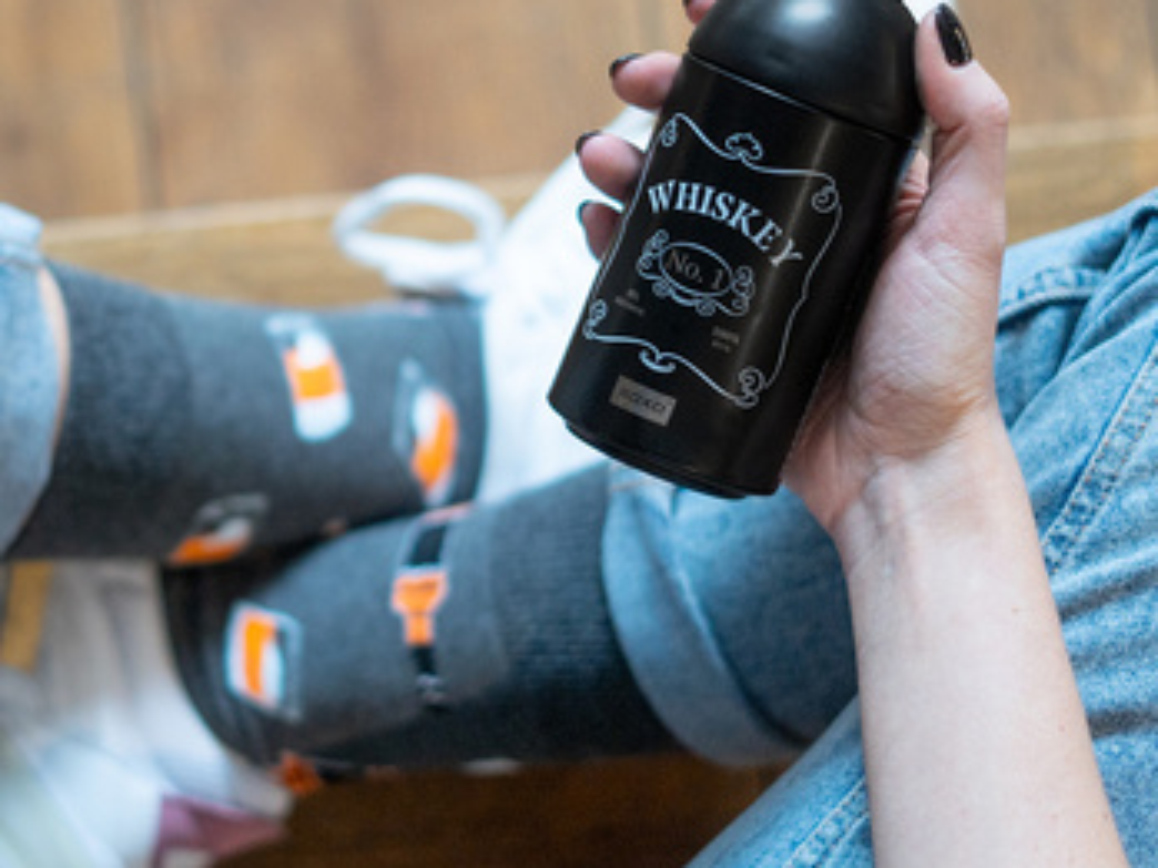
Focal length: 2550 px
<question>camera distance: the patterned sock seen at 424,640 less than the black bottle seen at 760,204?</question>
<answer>no</answer>
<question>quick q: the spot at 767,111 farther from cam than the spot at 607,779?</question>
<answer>no</answer>
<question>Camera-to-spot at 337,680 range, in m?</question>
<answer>about 0.901 meters</answer>
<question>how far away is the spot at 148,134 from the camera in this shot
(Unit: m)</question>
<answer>about 1.051 meters</answer>
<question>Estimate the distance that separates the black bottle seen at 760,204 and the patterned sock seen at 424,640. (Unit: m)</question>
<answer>about 0.259 meters</answer>
